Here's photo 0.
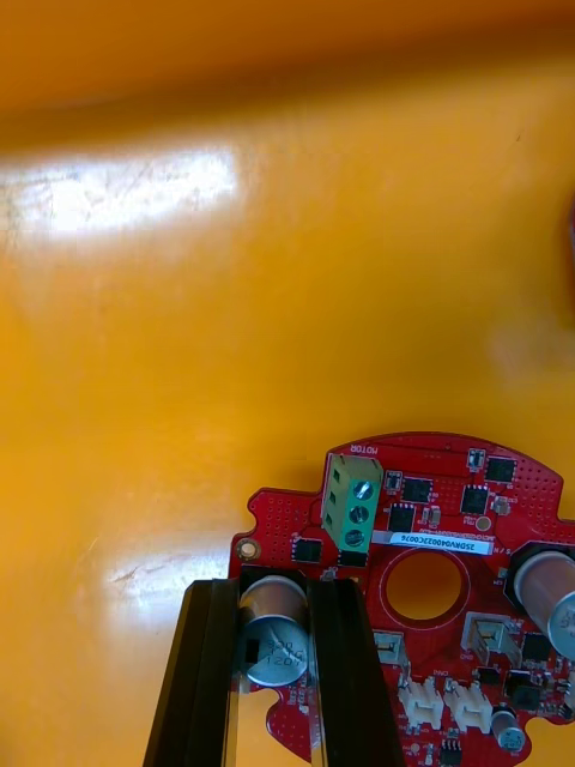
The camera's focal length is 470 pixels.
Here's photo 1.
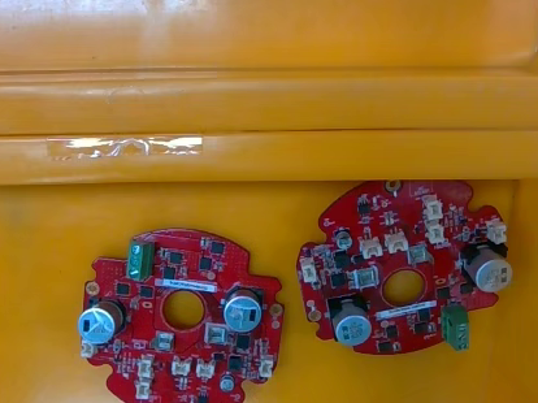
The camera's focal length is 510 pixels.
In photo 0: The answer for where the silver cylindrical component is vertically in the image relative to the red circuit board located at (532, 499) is down.
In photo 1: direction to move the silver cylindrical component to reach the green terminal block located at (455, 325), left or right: right
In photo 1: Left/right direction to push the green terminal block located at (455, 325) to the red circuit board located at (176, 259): left.
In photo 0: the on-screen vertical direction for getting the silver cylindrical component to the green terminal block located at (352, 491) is up
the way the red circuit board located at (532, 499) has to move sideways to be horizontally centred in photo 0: left.
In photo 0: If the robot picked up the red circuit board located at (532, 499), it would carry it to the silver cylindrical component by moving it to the left in the frame.
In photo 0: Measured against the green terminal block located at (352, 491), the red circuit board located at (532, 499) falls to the right in the image.
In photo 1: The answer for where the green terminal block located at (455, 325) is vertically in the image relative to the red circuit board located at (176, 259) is down.
